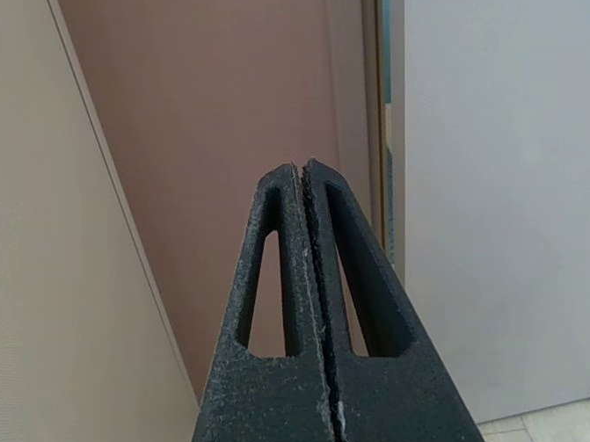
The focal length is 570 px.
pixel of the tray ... No tray visible
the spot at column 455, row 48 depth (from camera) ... 20 inches
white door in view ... Y
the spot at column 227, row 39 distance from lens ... 24 inches
